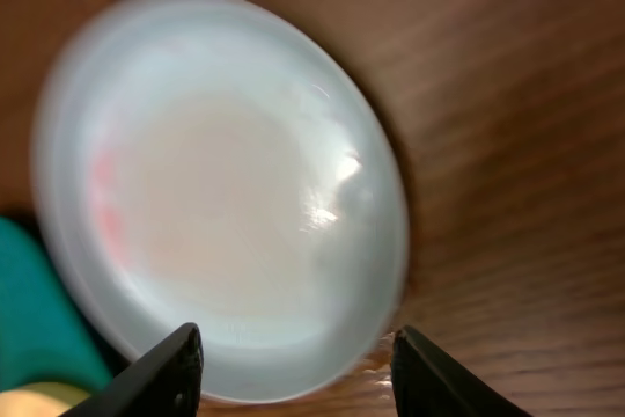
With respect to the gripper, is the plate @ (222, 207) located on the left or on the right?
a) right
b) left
b
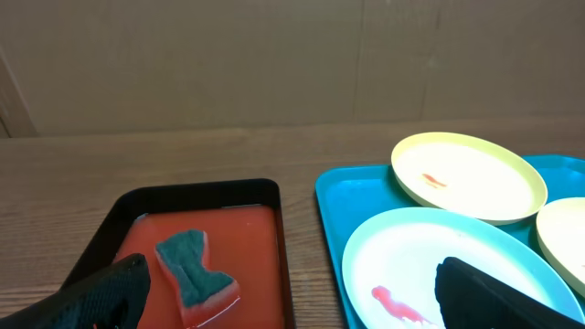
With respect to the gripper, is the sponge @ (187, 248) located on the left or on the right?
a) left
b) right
a
